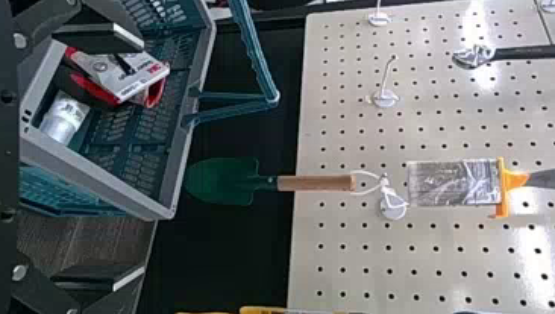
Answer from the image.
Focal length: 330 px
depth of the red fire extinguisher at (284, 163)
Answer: red fire extinguisher not found
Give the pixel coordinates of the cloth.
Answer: not in this picture
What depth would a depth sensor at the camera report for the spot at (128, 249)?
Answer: 541mm
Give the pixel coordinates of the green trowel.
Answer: (222, 181)
